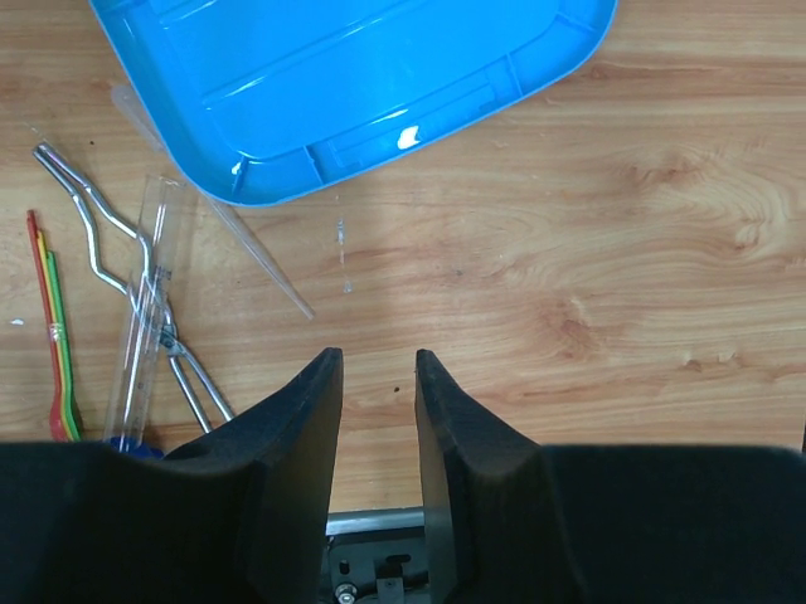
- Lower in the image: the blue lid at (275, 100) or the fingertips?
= the fingertips
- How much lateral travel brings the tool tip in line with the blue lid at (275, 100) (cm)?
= left: 5.8
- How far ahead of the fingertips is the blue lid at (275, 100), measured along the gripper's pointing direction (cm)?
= 16.0
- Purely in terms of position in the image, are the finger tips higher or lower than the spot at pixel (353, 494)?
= higher
